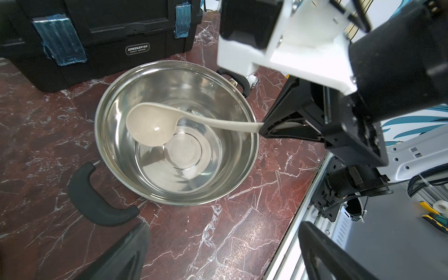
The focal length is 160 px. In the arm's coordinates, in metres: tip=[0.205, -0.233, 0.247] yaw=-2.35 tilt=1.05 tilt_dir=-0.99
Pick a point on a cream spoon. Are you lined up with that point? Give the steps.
Cream spoon: pixel (151, 127)
Where the gripper would land if lowered straight down: (179, 237)
Gap right in the image ~ -0.081 m
Gap up in the image ~ 0.160 m
Image right, in the arm's axes = (cos(yaw), sin(yaw)) = (cos(-2.35), sin(-2.35)) = (-0.703, -0.711)
Image up, in the arm's axes = (-sin(yaw), cos(yaw)) = (0.711, -0.703)
Move = gap right * image right + gap up * image up = -0.081 * (-0.703, -0.711) + 0.160 * (0.711, -0.703) = (0.171, -0.055) m
Target = tip + move = (0.205, -0.233) + (0.171, -0.055) = (0.376, -0.288) m
Distance to move = sqrt(0.171**2 + (-0.055)**2) = 0.180 m
Lined up (within 0.02 m)? 0.180 >= 0.02, so no
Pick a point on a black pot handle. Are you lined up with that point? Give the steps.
Black pot handle: pixel (97, 204)
Where the gripper would land if lowered straight down: (179, 237)
Gap right in the image ~ -0.104 m
Gap up in the image ~ 0.026 m
Image right, in the arm's axes = (cos(yaw), sin(yaw)) = (cos(-2.35), sin(-2.35)) = (-0.703, -0.711)
Image up, in the arm's axes = (-sin(yaw), cos(yaw)) = (0.711, -0.703)
Move = gap right * image right + gap up * image up = -0.104 * (-0.703, -0.711) + 0.026 * (0.711, -0.703) = (0.092, 0.056) m
Target = tip + move = (0.205, -0.233) + (0.092, 0.056) = (0.297, -0.177) m
Distance to move = sqrt(0.092**2 + 0.056**2) = 0.108 m
Lined up (within 0.02 m)? 0.108 >= 0.02, so no
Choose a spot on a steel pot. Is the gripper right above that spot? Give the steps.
Steel pot: pixel (110, 125)
Where the gripper would land if lowered straight down: (179, 237)
Gap right in the image ~ -0.133 m
Gap up in the image ~ 0.134 m
Image right, in the arm's axes = (cos(yaw), sin(yaw)) = (cos(-2.35), sin(-2.35)) = (-0.703, -0.711)
Image up, in the arm's axes = (-sin(yaw), cos(yaw)) = (0.711, -0.703)
Move = gap right * image right + gap up * image up = -0.133 * (-0.703, -0.711) + 0.134 * (0.711, -0.703) = (0.189, 0.000) m
Target = tip + move = (0.205, -0.233) + (0.189, 0.000) = (0.394, -0.233) m
Distance to move = sqrt(0.189**2 + 0.000**2) = 0.189 m
Lined up (within 0.02 m)? 0.189 >= 0.02, so no
